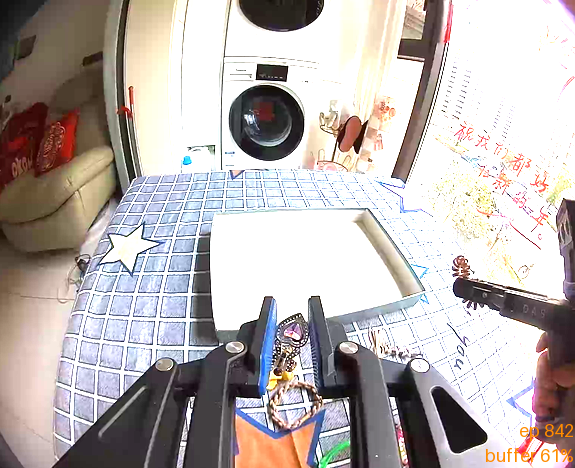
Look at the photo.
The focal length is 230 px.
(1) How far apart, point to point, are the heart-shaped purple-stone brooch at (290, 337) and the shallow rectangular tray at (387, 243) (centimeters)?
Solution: 32.2
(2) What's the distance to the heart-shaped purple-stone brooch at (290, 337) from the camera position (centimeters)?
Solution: 11.5
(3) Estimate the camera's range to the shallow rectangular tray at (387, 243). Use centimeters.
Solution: 38.2
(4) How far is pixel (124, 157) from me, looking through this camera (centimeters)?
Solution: 101.1
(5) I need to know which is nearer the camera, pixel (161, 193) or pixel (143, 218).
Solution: pixel (143, 218)
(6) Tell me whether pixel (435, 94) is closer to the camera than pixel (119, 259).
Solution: No.
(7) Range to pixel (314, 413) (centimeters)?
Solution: 18.6
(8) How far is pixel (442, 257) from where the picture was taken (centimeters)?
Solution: 40.1
